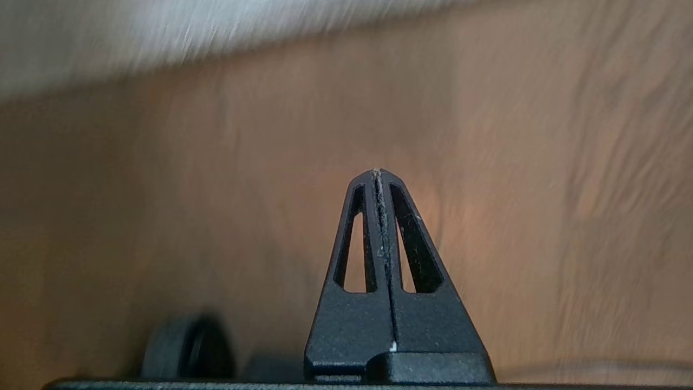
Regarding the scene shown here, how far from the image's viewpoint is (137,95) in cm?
40.9

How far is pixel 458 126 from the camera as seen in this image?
38.9 centimetres

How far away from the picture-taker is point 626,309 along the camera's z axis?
1.545 ft

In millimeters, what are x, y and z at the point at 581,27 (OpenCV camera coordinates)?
(228, -165, 337)

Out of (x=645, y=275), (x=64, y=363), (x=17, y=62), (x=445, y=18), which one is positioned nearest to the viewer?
(x=445, y=18)

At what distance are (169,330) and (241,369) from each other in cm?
18.6

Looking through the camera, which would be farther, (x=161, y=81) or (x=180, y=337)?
(x=180, y=337)

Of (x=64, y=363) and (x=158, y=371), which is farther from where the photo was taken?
(x=64, y=363)

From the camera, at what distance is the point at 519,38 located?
0.34 meters

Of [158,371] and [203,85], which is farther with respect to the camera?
[158,371]

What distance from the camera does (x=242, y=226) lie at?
0.48 m

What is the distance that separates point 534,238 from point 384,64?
0.28m

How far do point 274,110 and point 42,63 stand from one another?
0.869 ft

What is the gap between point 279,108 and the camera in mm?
401

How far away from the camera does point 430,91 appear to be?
37.6 centimetres

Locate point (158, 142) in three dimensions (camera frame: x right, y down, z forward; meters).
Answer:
(-0.236, -0.069, 0.434)

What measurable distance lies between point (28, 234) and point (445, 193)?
0.61m

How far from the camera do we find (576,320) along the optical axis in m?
0.48

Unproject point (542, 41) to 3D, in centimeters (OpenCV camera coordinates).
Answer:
(19.5, -15.5, 34.5)

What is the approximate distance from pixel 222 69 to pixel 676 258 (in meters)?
0.60

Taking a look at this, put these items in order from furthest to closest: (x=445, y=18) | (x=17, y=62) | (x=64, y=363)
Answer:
(x=64, y=363), (x=17, y=62), (x=445, y=18)

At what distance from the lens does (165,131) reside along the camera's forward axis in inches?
16.81

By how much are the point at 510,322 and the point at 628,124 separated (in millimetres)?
296
